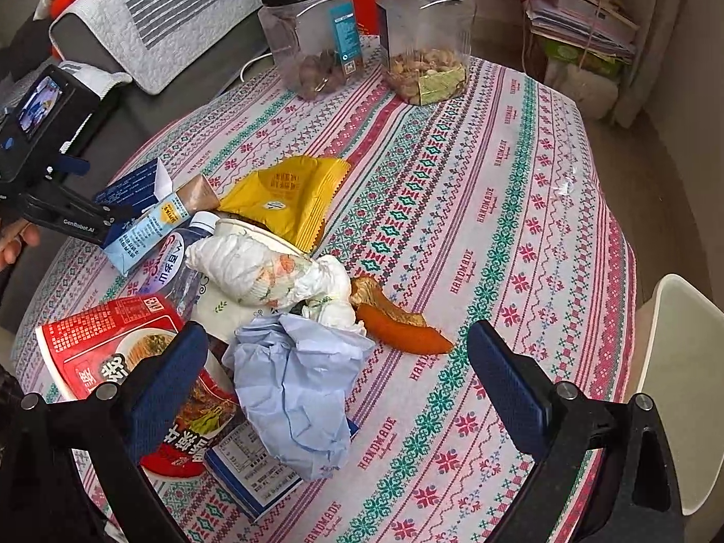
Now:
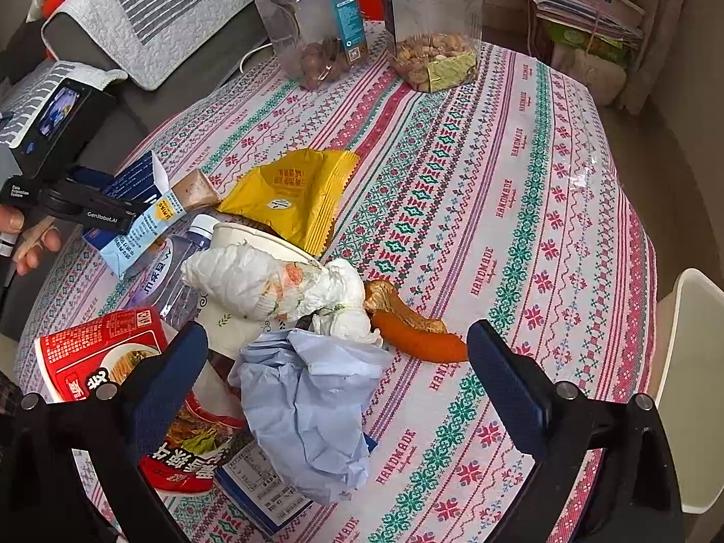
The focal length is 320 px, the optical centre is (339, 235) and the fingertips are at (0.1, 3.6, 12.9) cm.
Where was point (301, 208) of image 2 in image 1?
[295, 209]
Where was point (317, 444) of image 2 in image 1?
[302, 423]
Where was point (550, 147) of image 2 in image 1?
[532, 158]
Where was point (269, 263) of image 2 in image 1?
[265, 252]
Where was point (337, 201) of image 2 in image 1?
[328, 204]
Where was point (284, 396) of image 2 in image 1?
[274, 375]
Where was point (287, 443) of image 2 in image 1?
[275, 421]
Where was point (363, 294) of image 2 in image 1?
[349, 288]
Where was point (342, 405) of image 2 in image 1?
[327, 388]
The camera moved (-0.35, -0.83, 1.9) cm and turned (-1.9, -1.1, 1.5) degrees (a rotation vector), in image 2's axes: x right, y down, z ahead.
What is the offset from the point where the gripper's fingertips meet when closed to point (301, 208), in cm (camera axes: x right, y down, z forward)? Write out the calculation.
Match in image 1: (295, 209)
Lens distortion: small
Corrected for the turn = (295, 209) rotated by (1.9, 1.1, -1.5) degrees = (300, 199)
Parallax in y = 199 - 208 = -9 px, too small to triangulate
Depth ≈ 23.2 cm
Right of the camera = (x - centre x) * depth / focal length = (301 - 339) * 23.2 / 320 = -2.8 cm
Down from the camera = (y - centre y) * depth / focal length = (208 - 235) * 23.2 / 320 = -2.0 cm
Offset = (right, down, depth) - fingertips = (-2.8, -2.0, 23.2) - (0.1, 3.6, 12.9) = (-2.9, -5.6, 10.3) cm
If I closed now, would that point be between the fingertips? no
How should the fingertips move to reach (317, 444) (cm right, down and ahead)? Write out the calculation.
Match in image 1: (302, 423)
Lens distortion: too large to triangulate
Depth ≈ 13.1 cm
Right of the camera ≈ -1.1 cm
Down from the camera ≈ 10.2 cm
Offset = (right, down, depth) - fingertips = (-1.1, 10.2, 13.1) - (0.1, 3.6, 12.9) = (-1.2, 6.6, 0.2) cm
If I closed now, would that point be between the fingertips? no
